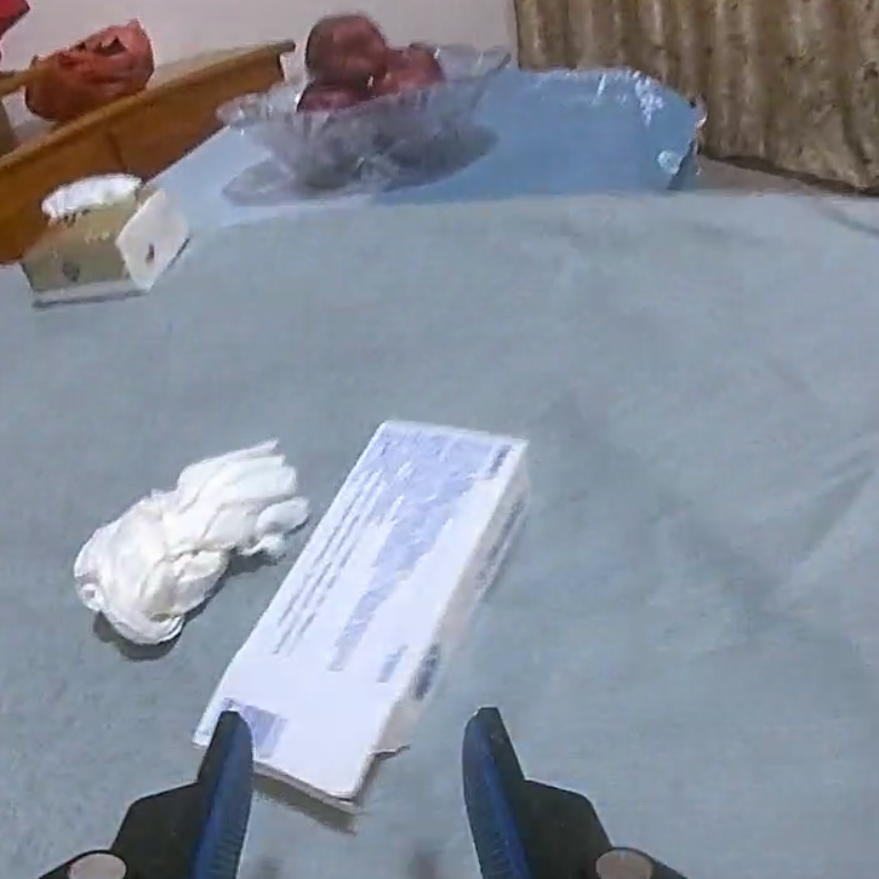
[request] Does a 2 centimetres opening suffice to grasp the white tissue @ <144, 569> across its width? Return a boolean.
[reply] False
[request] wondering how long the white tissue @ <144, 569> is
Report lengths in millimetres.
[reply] Approx. 94 millimetres.
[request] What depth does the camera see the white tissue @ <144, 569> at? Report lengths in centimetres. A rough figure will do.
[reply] Approx. 26 centimetres.
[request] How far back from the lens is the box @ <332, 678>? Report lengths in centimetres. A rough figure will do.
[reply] Approx. 20 centimetres.
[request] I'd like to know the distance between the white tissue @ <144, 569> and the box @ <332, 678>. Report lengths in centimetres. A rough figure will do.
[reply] Approx. 9 centimetres.
